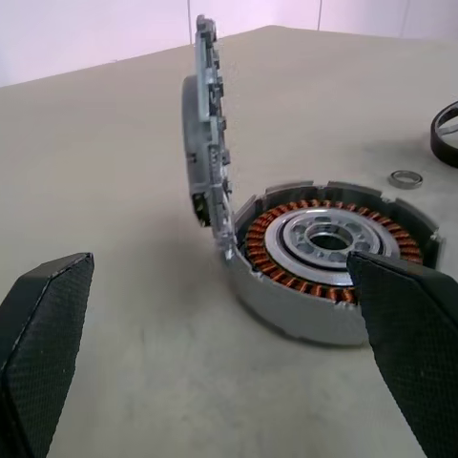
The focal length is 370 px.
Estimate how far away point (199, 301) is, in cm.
15.5
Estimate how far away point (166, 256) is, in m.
0.18
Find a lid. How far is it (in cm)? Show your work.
Location: (207, 153)
Edges: (184, 139), (223, 136)
Size in the image = √((223 - 184)² + (139 - 136)²) = 39 px
Actual size ≈ 1.2 cm
Depth = focal length × actual size / size in the image = 370 × 1.2 / 39 = 11.4 cm
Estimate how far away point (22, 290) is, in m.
0.07
